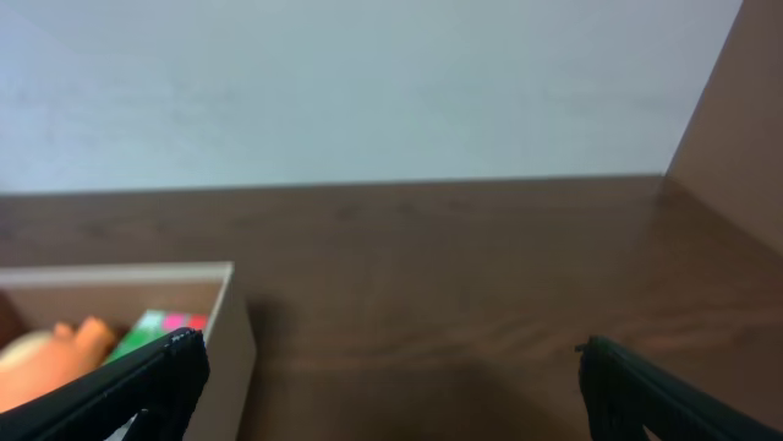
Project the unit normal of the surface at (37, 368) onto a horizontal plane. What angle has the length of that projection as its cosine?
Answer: About 64°
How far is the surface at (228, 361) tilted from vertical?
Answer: About 0°
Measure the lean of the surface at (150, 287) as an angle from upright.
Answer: About 1°
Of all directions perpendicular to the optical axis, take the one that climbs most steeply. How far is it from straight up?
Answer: About 33°
